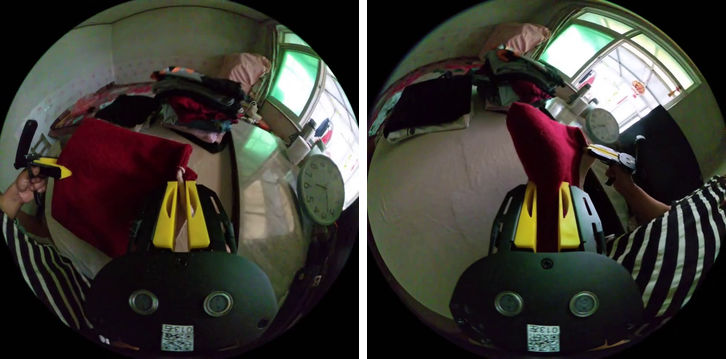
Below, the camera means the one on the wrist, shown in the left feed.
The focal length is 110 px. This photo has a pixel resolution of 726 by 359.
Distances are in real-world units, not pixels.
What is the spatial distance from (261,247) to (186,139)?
54.2cm

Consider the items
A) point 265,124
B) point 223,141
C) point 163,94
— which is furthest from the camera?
point 265,124

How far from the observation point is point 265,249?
0.744 ft

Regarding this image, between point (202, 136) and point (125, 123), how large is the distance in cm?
43.3

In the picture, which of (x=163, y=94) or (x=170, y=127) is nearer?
(x=163, y=94)

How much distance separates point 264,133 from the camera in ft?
1.831

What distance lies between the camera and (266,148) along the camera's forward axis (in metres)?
0.469

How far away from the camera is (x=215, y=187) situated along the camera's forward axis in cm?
38.3

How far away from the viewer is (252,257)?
0.218 m

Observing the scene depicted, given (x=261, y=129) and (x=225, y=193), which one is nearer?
(x=225, y=193)

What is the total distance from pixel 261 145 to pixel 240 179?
13.29 inches

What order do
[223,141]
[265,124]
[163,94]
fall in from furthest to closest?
[265,124], [223,141], [163,94]

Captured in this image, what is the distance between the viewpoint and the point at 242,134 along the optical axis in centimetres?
49.9

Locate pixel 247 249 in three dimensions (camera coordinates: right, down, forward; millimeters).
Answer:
(188, 187, 232)

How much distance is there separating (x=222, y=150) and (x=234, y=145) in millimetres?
67

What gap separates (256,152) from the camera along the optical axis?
1.434ft

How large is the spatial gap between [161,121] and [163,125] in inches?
2.45

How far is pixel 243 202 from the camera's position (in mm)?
302

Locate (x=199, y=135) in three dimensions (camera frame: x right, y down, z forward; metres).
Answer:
(0.085, -0.227, 0.473)

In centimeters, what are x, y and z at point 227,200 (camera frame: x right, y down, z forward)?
(16.8, 6.2, 36.2)

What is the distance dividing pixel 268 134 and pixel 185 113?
0.665 m

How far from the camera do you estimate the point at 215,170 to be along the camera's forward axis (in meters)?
0.421
